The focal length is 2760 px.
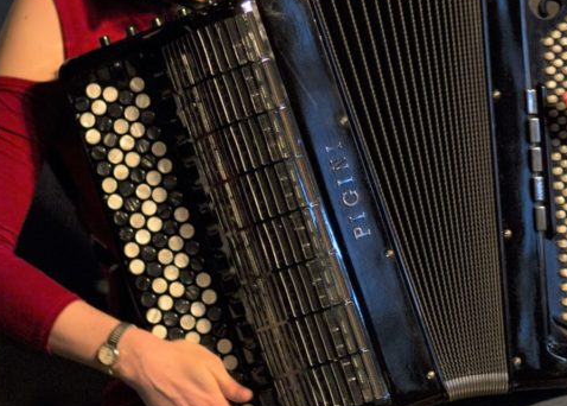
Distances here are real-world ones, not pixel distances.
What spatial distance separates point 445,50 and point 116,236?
44 centimetres

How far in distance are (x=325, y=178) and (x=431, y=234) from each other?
0.15m

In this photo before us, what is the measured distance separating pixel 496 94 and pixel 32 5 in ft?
2.08

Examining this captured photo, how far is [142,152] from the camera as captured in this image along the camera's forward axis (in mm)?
3062

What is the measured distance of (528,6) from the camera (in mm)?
3127

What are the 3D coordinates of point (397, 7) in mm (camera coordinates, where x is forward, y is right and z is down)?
(3140, 130, -222)

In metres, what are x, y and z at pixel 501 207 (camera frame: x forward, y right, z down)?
(3.16, 0.25, 0.00)

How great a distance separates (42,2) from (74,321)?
1.58 ft

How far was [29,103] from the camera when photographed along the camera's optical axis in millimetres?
3401

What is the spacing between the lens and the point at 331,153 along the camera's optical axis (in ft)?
10.1

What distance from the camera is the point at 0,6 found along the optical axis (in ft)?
17.6

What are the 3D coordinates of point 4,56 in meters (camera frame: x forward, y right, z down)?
(3.42, -0.35, -0.18)

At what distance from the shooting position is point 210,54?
3032 millimetres

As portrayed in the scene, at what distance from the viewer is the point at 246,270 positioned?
9.99 feet

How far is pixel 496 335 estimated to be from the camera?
10.3 feet

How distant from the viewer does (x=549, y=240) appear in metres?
3.15

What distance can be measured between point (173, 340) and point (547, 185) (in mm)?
463

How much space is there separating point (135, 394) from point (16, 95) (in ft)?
1.29
